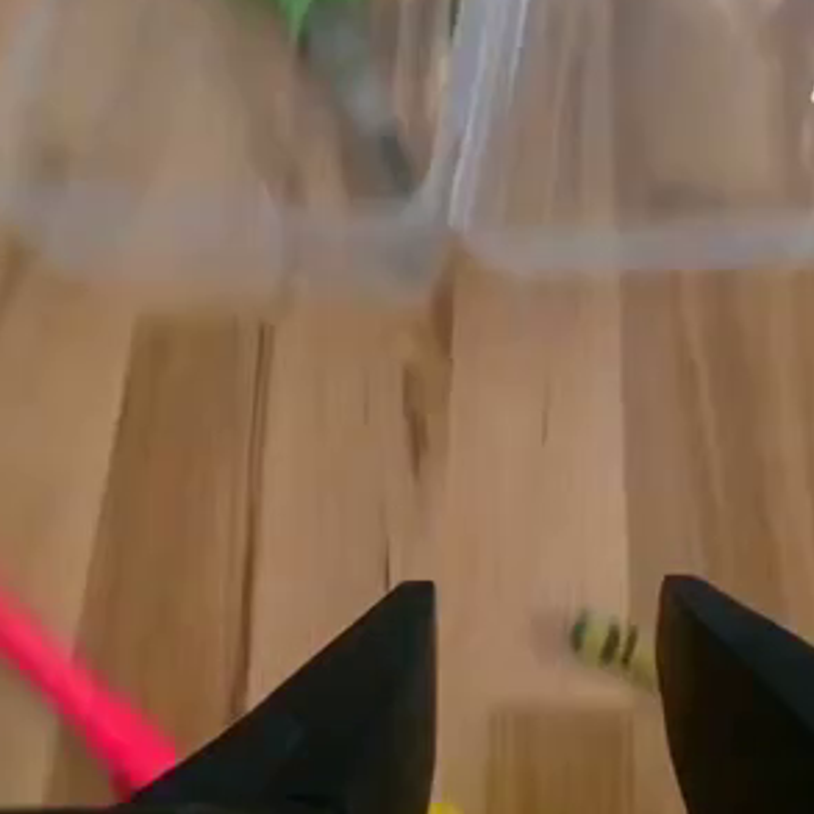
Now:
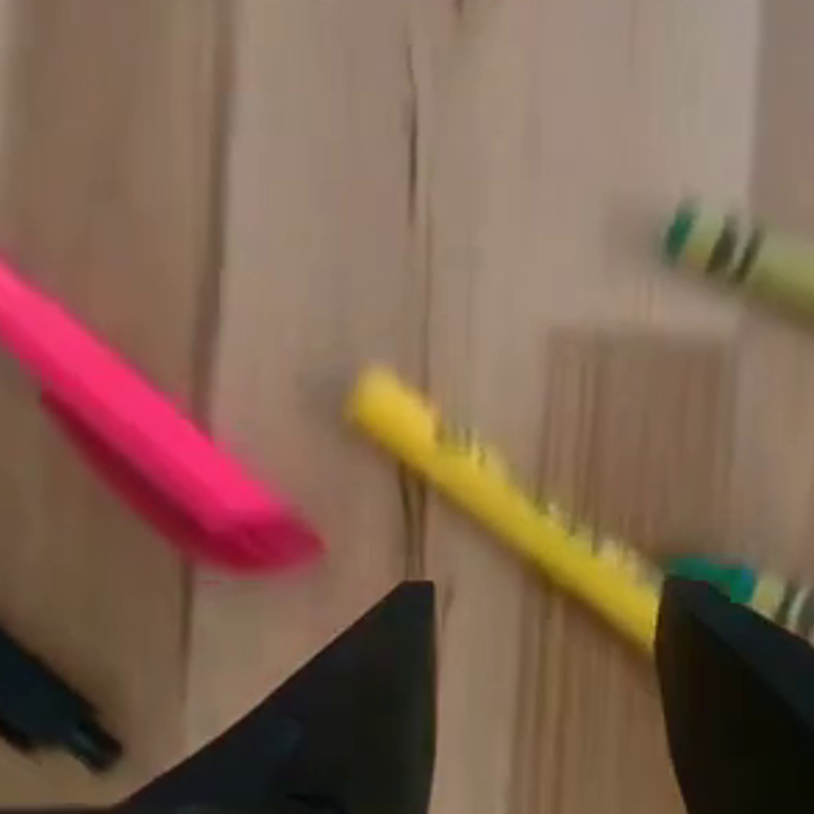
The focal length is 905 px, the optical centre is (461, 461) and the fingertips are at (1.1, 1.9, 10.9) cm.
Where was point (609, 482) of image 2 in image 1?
out of view
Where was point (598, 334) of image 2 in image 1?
[528, 710]
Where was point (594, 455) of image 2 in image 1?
[529, 806]
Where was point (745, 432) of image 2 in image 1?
[641, 786]
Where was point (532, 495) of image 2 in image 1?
out of view
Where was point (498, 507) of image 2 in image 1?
out of view
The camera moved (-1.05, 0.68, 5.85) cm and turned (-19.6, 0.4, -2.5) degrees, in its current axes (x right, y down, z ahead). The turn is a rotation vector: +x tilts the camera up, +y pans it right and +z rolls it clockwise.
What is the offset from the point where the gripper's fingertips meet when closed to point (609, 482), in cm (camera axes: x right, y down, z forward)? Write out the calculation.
Same point in image 1: out of view, so can't triangulate
Depth: about 14.8 cm
Right of the camera = (x - centre x) * depth / focal length = (609 - 461) * 14.8 / 905 = 2.4 cm
Down from the camera = (y - centre y) * depth / focal length = (482 - 461) * 14.8 / 905 = 0.3 cm
From the fingertips = (right, down, depth) - fingertips = (2.4, 0.3, 14.8) - (1.1, 1.9, 10.9) = (1.3, -1.6, 3.9) cm
Between the fingers? no
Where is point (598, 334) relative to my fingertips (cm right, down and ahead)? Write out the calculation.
Same point in image 1: (528, 710)
Lens distortion: small
With the camera's turn undone = (528, 710) rotated by (19.6, -0.4, 2.5) degrees = (516, 397)
Parallax in x = 516 - 598 = -82 px
Pixels from centre = 516 - 461 = 55 px
Depth = (focal length * move right - pixels from centre * move ahead) / parallax = (905 * (-1.05) - 55 * 5.85) / (-82) = (-950.25 - 321.75) / (-82) = -1272 / (-82) = 15.5 cm
Right of the camera = (x - centre x) * depth / focal length = (598 - 461) * 15.5 / 905 = 2.3 cm
Down from the camera = (y - centre y) * depth / focal length = (334 - 461) * 15.5 / 905 = -2.2 cm
From the fingertips = (right, down, depth) - fingertips = (2.3, -2.2, 15.5) - (1.1, 1.9, 10.9) = (1.2, -4.1, 4.6) cm
Between the fingers? no
